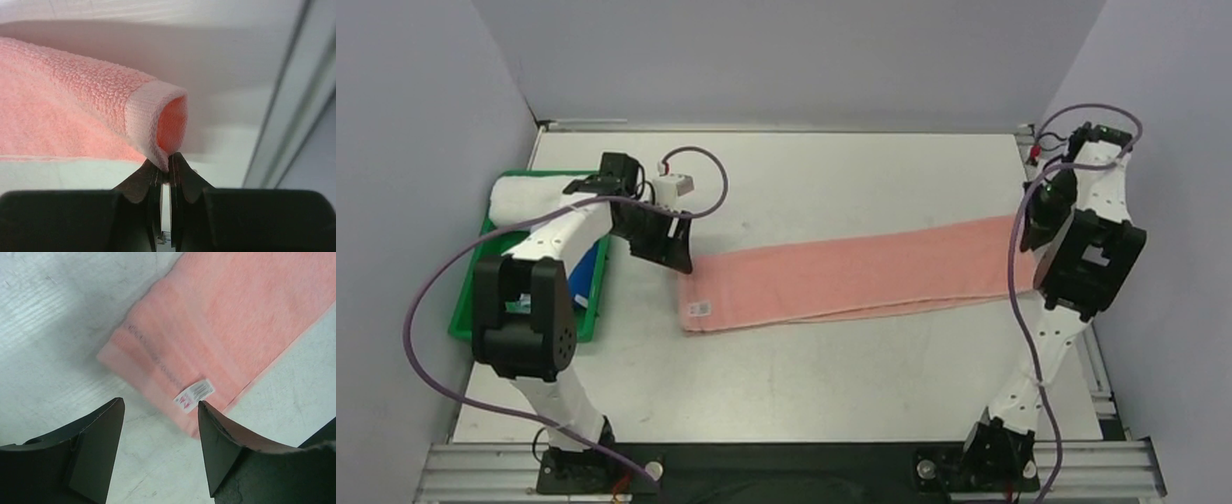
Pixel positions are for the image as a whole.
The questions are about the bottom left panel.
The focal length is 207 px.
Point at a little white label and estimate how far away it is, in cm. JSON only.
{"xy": [194, 394], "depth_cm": 23.9}
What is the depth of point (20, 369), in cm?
16.6
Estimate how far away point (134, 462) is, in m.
0.247
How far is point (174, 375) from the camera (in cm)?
22.0
